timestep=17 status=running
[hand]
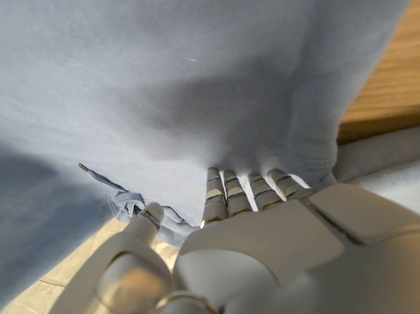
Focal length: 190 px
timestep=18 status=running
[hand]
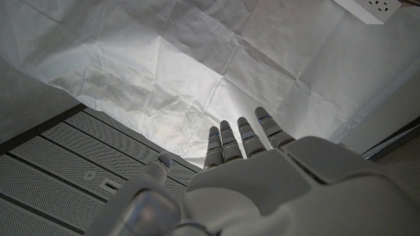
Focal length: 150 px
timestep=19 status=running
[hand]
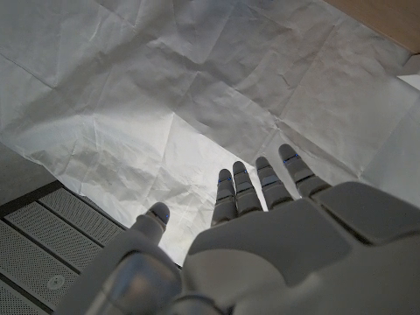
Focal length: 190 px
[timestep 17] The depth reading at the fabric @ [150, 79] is 9 centimetres.
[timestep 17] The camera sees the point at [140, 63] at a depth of 9 centimetres.
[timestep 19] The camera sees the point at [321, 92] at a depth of 45 centimetres.
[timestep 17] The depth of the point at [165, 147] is 13 centimetres.
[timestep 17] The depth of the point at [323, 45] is 7 centimetres.
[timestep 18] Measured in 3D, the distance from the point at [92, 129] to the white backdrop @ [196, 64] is 140 centimetres.
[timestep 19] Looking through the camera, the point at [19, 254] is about 110 centimetres away.
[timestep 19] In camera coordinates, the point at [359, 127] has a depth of 44 centimetres.
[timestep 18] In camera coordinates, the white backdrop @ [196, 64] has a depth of 52 centimetres.
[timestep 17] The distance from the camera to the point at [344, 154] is 10 centimetres.
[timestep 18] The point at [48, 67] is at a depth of 72 centimetres.
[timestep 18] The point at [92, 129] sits 138 centimetres from the camera.
